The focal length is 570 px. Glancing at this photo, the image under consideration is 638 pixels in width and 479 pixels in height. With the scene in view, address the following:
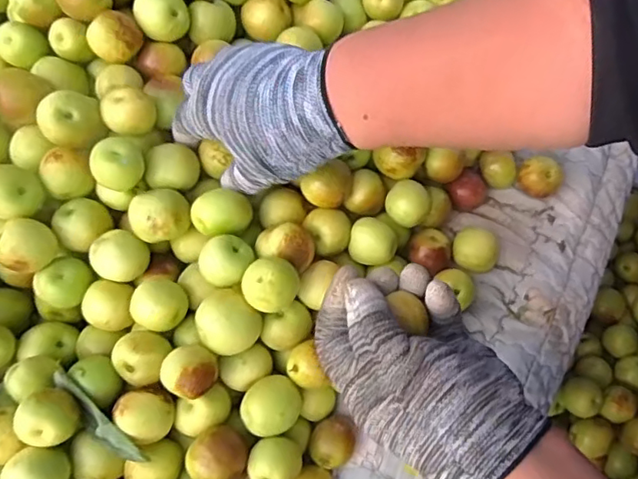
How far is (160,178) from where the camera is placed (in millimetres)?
432

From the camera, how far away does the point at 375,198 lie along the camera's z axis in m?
0.438

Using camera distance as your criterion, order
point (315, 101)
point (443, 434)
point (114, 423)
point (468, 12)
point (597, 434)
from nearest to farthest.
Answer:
point (443, 434) < point (468, 12) < point (315, 101) < point (114, 423) < point (597, 434)

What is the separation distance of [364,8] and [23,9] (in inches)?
10.02

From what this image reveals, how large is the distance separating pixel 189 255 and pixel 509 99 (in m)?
0.259

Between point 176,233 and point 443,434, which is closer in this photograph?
point 443,434

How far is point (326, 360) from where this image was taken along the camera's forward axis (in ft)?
1.113

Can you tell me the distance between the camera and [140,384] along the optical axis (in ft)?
1.295

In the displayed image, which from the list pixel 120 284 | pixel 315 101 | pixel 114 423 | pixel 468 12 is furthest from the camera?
pixel 120 284

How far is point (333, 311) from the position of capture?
342 mm

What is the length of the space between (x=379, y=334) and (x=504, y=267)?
0.196m

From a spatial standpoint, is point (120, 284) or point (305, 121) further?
point (120, 284)

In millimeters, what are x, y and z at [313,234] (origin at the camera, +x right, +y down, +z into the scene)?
(-1, -3, 430)

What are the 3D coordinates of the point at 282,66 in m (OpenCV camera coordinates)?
(-0.020, -0.109, 0.370)

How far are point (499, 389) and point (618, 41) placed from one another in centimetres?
18.4

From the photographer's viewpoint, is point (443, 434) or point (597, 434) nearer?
point (443, 434)

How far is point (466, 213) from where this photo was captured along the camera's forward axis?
0.473m

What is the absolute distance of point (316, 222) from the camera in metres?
0.428

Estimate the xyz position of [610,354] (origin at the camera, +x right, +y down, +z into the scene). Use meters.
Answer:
(0.314, 0.123, 0.568)

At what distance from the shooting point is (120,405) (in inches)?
15.21

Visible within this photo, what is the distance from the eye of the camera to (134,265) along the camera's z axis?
41.8 cm

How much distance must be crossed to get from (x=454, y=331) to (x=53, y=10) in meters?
0.372

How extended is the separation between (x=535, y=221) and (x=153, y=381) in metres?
0.318
